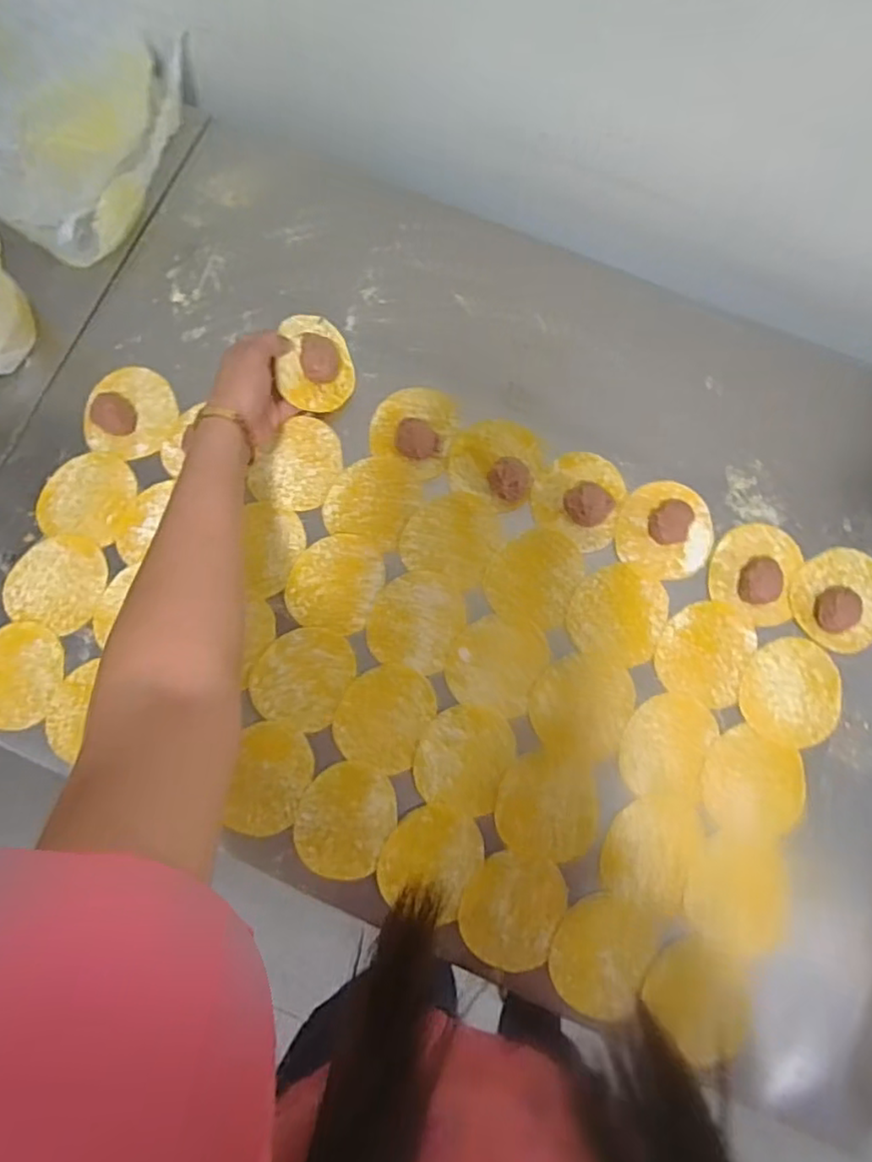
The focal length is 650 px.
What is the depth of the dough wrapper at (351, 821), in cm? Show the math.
Edge pixels: (345, 761), (345, 882)
Physical size ≈ 9.5 cm
Apparent size = 882 − 761 = 121 px
Depth = focal length × physical size / apparent size = 650 × 9.5 / 121 = 51.0 cm
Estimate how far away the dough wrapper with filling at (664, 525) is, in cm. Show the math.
Edge pixels: (614, 531), (713, 531)
Physical size ≈ 8.4 cm
Apparent size = 713 − 614 = 99 px
Depth = focal length × physical size / apparent size = 650 × 8.4 / 99 = 55.2 cm
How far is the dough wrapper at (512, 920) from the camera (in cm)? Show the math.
Edge pixels: (537, 861), (495, 970)
Physical size ≈ 9.0 cm
Apparent size = √((537 − 495)² + (970 − 861)²) = 117 px
Depth = focal length × physical size / apparent size = 650 × 9.0 / 117 = 50.0 cm
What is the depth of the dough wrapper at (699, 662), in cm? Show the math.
Edge pixels: (726, 604), (687, 697)
Physical size ≈ 8.3 cm
Apparent size = √((726 − 687)² + (697 − 604)²) = 101 px
Depth = focal length × physical size / apparent size = 650 × 8.3 / 101 = 53.4 cm
